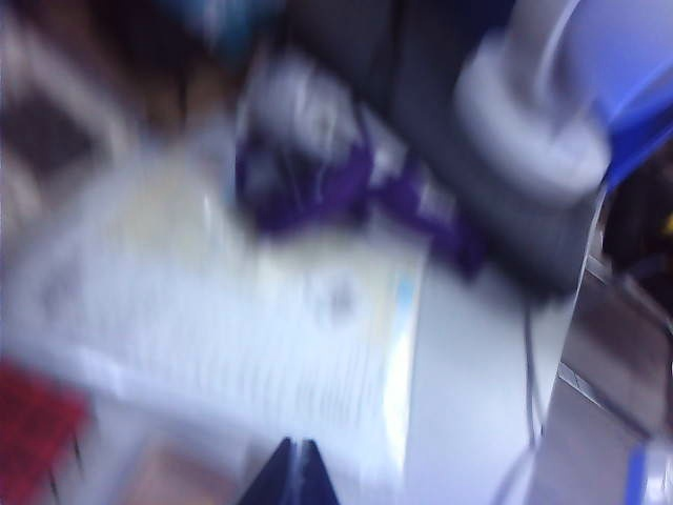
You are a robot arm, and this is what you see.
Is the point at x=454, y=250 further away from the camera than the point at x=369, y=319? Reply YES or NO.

YES

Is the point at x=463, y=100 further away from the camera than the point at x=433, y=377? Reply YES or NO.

YES

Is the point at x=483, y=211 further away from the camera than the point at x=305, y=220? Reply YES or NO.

YES

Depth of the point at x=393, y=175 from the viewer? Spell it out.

forty-six centimetres

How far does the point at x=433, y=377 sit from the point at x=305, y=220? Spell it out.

eighteen centimetres

